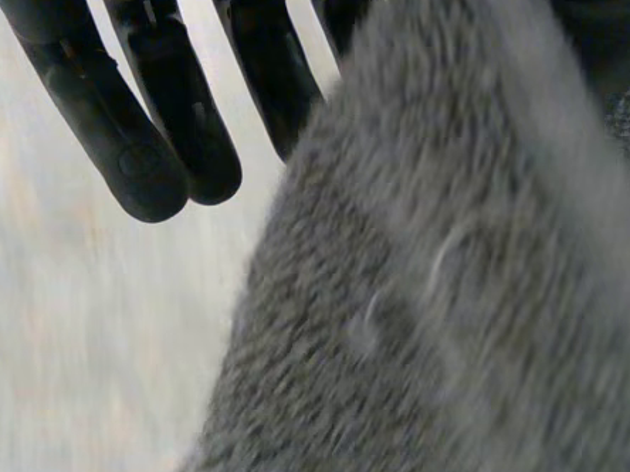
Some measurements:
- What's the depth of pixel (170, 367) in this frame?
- Depth: 546 millimeters.
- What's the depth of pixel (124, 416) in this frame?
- Depth: 537 millimeters.
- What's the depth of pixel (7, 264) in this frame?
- Depth: 537 millimeters.
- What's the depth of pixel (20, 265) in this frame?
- Depth: 538 millimeters.
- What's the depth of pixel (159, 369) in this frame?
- Depth: 544 millimeters.
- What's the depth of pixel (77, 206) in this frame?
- Depth: 549 millimeters.
